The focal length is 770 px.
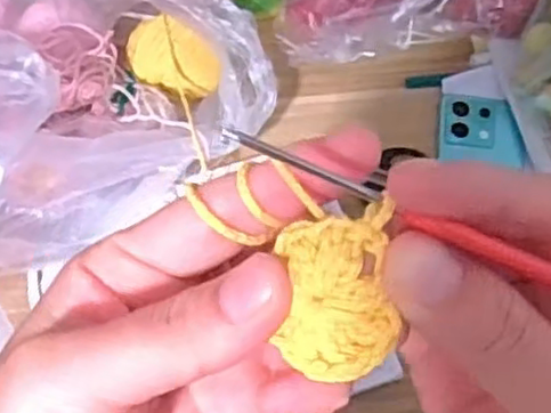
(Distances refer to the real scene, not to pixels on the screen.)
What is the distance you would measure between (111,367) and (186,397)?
0.048 m

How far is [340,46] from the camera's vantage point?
66.2cm

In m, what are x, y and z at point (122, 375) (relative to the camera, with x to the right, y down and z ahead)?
(-0.034, 0.037, 0.170)

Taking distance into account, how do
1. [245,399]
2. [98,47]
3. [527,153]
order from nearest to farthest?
[245,399], [98,47], [527,153]

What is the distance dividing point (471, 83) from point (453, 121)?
0.140 ft

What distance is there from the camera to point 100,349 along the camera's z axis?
0.170 m

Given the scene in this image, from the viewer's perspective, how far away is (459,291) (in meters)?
0.163

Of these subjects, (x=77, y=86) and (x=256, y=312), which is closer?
(x=256, y=312)

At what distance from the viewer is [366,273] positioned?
165 millimetres

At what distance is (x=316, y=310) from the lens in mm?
169

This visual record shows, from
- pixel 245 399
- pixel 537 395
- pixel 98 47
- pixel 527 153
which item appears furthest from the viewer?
pixel 527 153

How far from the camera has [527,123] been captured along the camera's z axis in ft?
2.214

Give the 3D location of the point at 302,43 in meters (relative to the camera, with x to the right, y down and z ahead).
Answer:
(0.024, -0.142, 0.676)

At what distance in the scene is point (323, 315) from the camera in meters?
0.167

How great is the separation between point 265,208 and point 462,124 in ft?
1.738

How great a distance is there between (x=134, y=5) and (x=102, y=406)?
20.09 inches

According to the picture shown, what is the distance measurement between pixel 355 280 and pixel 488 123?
1.841ft

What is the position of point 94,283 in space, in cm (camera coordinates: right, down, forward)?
(-4.7, 2.0, 20.0)

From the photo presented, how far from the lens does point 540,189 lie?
163 millimetres

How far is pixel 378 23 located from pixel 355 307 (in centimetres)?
50.6

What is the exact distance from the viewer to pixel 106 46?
618 millimetres

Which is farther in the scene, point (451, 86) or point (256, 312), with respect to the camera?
point (451, 86)

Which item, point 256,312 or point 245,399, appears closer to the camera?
point 256,312
